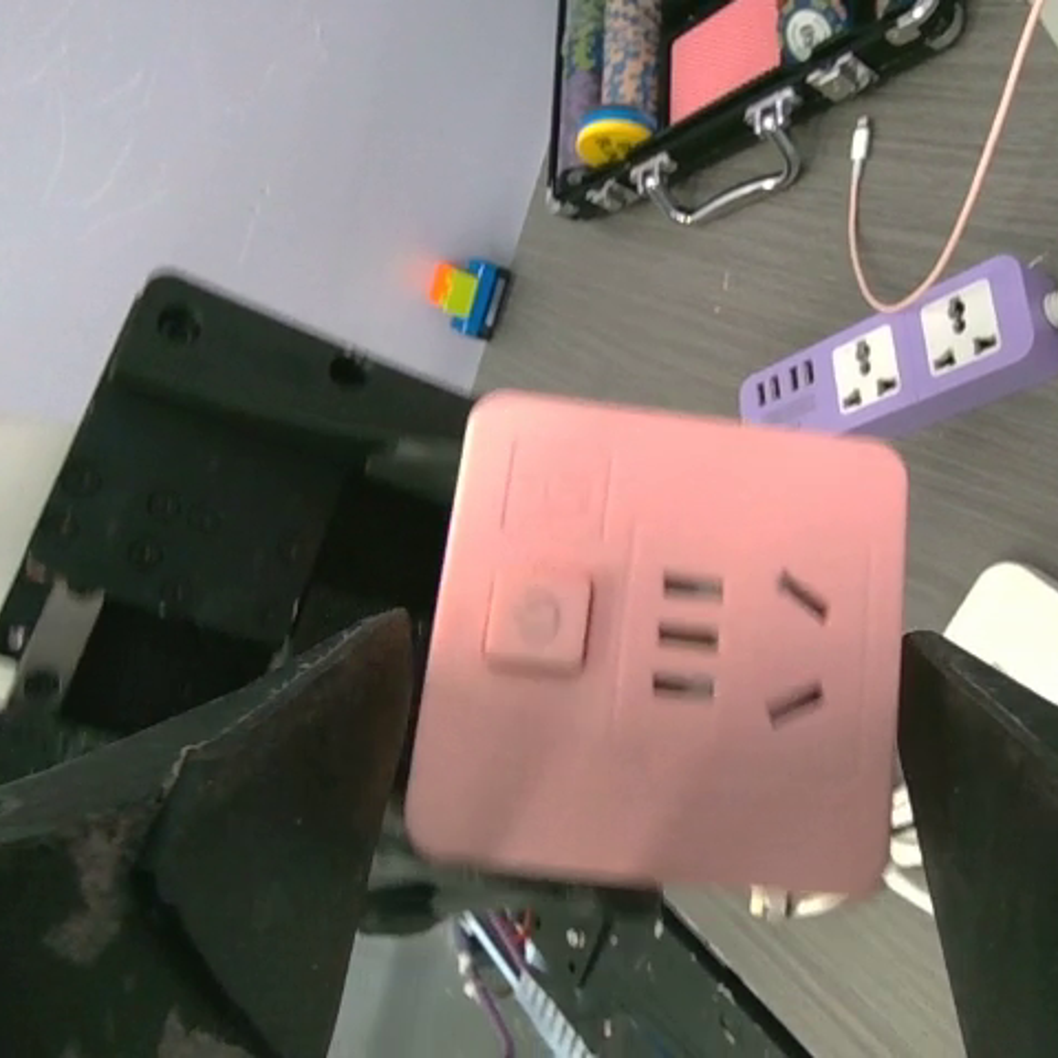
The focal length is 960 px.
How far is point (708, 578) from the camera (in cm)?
12.0
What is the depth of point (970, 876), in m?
0.112
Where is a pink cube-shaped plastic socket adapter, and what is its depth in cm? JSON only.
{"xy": [660, 715], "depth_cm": 11.7}
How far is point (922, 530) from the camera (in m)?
0.444
